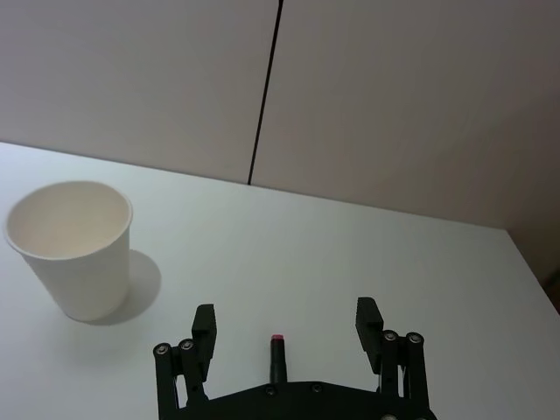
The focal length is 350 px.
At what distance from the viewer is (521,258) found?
1.736 ft

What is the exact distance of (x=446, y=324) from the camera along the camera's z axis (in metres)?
0.417

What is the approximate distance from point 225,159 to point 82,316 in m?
0.266

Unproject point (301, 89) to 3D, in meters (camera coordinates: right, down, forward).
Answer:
(0.028, -0.145, 0.414)

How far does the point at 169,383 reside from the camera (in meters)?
0.127

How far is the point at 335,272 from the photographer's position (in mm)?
436

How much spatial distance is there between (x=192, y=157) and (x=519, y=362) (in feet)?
1.601

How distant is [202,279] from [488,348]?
0.348 m

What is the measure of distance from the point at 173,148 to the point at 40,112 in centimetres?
17.4

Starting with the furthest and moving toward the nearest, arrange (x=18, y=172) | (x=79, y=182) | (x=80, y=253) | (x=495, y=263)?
(x=495, y=263), (x=18, y=172), (x=80, y=253), (x=79, y=182)

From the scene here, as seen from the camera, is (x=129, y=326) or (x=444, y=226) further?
(x=444, y=226)

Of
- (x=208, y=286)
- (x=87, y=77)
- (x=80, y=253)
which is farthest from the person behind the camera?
(x=87, y=77)

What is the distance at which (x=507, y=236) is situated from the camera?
554 millimetres

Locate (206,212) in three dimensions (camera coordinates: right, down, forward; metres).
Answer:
(-0.095, 0.002, 0.465)

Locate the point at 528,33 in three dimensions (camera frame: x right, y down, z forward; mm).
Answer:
(263, -185, 358)

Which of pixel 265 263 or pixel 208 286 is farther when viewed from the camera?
pixel 265 263

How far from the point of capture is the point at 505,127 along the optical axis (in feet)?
1.418

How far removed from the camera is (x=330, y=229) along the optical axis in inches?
19.26

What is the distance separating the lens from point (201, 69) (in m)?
0.402

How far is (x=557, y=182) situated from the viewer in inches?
19.15

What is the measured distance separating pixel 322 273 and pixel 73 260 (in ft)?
0.912

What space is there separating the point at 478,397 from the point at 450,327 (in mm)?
78

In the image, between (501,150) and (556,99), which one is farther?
(501,150)
